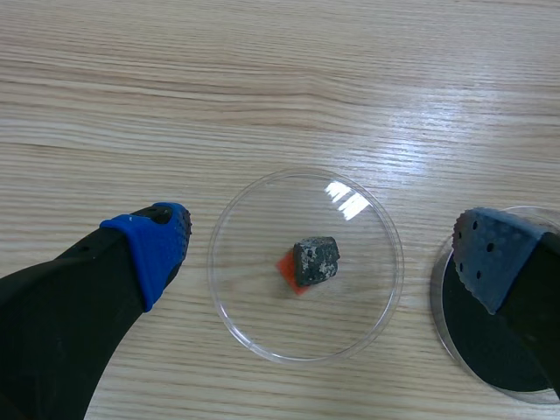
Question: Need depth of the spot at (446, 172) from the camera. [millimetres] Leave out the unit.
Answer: 189

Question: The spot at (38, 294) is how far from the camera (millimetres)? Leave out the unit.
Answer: 61

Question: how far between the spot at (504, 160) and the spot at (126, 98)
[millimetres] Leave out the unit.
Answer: 214

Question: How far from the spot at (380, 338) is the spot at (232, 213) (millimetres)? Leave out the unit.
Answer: 98

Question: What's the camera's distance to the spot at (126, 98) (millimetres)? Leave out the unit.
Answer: 190

